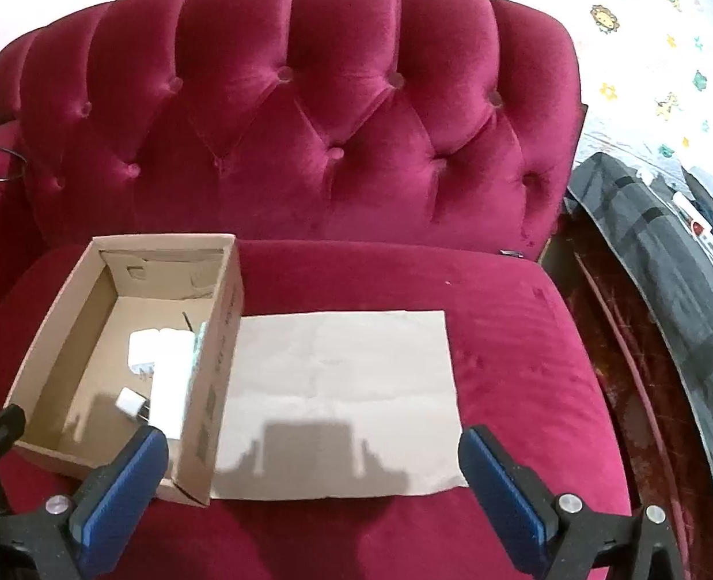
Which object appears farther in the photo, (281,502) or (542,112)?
(542,112)

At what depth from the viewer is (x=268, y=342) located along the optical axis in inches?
17.58

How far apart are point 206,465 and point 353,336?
245 mm

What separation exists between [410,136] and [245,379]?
0.45 metres

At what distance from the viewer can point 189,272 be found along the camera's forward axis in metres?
0.45

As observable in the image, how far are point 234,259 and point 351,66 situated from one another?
36.1 centimetres

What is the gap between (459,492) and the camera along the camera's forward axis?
0.34 meters

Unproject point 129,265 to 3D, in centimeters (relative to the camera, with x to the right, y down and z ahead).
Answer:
(-32.0, -4.2, 43.0)

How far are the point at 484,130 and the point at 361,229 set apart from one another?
11.21 inches

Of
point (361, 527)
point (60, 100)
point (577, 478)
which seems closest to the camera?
point (361, 527)

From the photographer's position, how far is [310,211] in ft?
1.96

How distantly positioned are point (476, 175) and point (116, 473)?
63.4 centimetres

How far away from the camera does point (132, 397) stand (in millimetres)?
333

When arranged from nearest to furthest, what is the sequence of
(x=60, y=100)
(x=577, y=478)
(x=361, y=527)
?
1. (x=361, y=527)
2. (x=577, y=478)
3. (x=60, y=100)

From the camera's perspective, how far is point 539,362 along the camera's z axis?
477 mm

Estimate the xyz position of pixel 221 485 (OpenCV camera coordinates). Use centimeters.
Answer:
(-13.8, 20.4, 30.9)

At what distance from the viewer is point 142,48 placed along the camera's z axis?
417 mm

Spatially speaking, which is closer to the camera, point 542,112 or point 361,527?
point 361,527

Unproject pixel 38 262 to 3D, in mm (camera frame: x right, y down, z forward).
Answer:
(-660, -80, 519)

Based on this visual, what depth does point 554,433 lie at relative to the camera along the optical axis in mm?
399

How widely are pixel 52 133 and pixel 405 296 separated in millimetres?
732

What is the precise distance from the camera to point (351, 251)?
60.2cm
